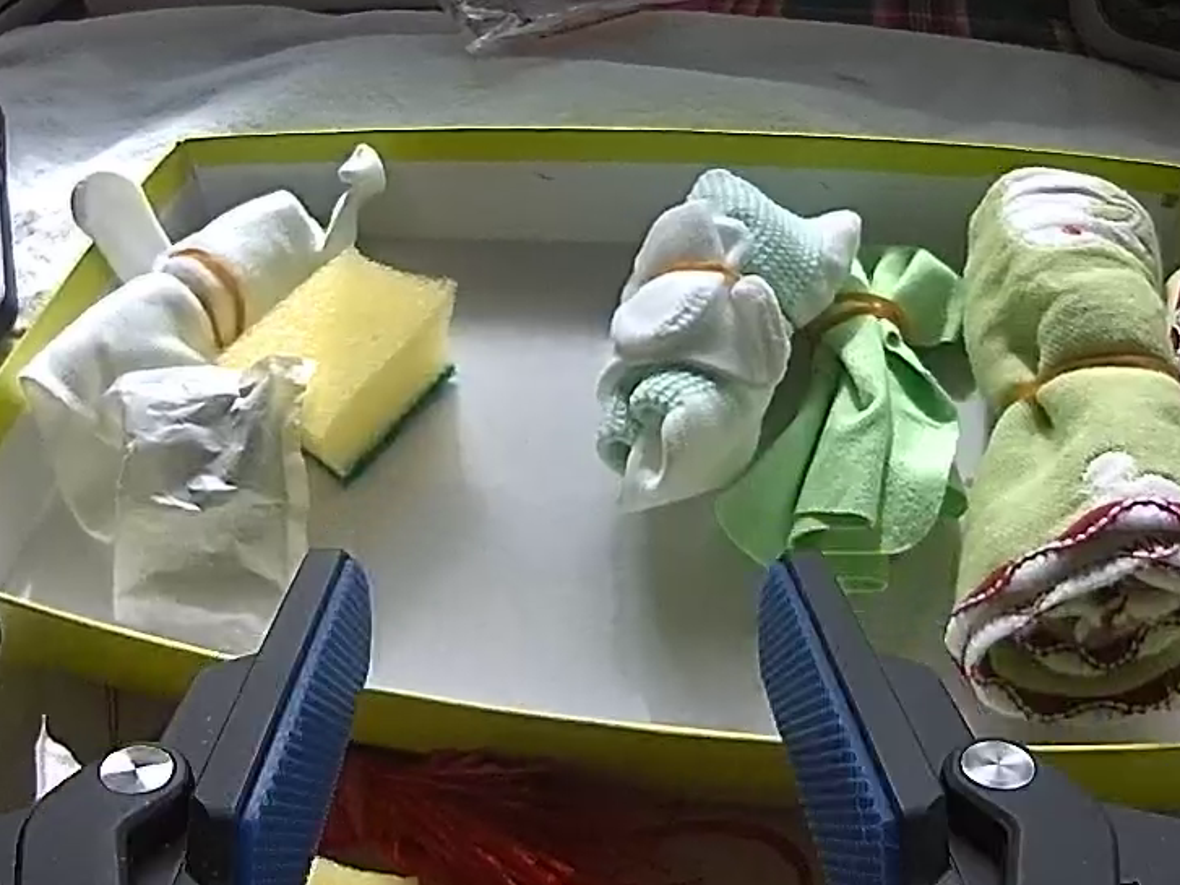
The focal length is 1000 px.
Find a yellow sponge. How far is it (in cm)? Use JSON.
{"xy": [377, 328], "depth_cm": 20.5}
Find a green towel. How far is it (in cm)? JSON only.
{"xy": [854, 483], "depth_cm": 17.0}
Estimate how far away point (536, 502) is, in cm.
20.2
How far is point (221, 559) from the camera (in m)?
0.187
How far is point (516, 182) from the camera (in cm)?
25.7
